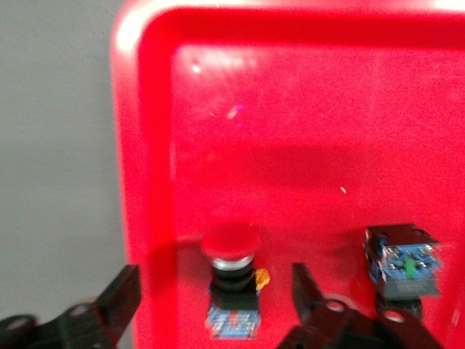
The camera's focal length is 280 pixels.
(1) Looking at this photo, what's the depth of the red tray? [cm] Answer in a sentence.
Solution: From the viewpoint of this photo, the red tray is 17.7 cm away.
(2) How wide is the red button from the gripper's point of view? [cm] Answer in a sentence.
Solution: The estimated width of the red button is 4.0 cm.
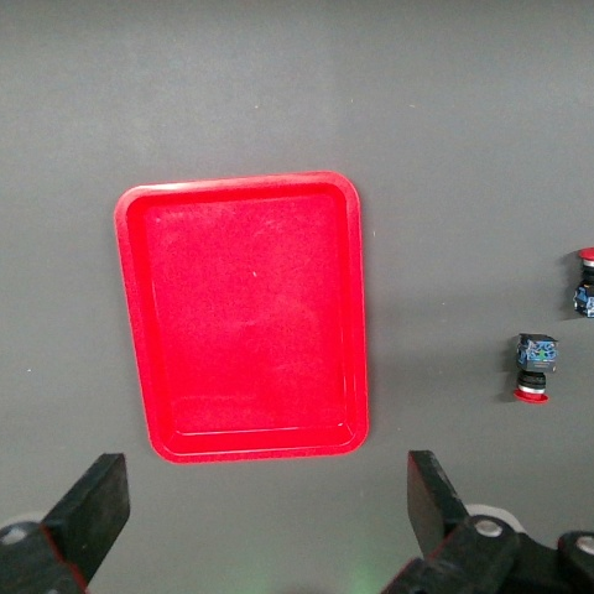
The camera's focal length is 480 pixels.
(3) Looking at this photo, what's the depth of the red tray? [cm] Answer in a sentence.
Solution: From the viewpoint of this photo, the red tray is 55.3 cm away.
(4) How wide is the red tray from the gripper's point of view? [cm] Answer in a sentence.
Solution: The estimated width of the red tray is 26.5 cm.
